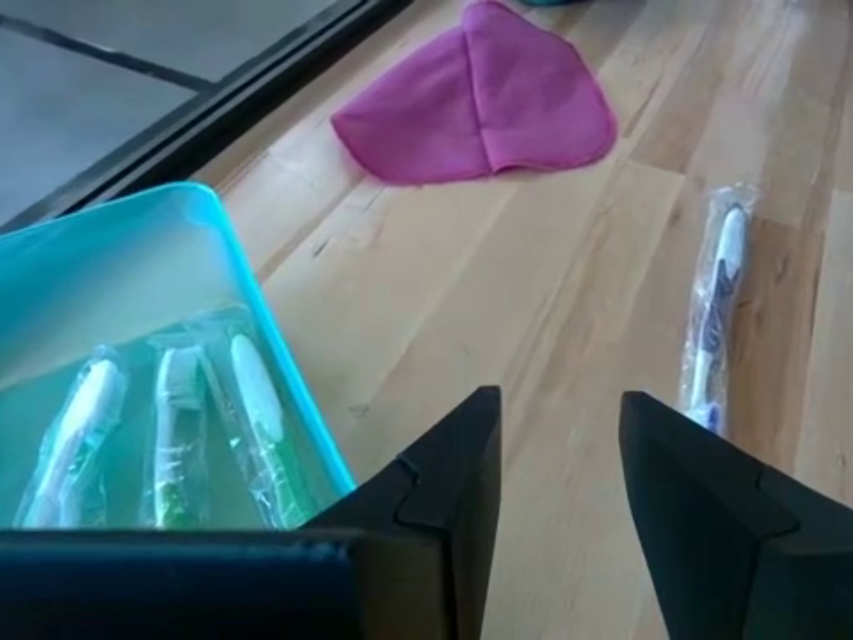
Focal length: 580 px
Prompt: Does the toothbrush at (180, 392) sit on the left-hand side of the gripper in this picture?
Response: Yes.

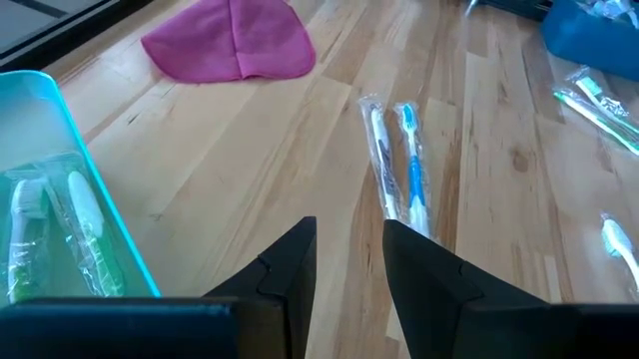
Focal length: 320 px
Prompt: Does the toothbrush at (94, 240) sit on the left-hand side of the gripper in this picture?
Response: Yes.

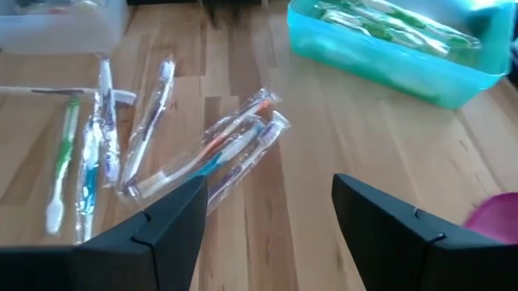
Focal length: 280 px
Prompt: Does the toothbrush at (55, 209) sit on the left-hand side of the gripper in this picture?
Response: Yes.

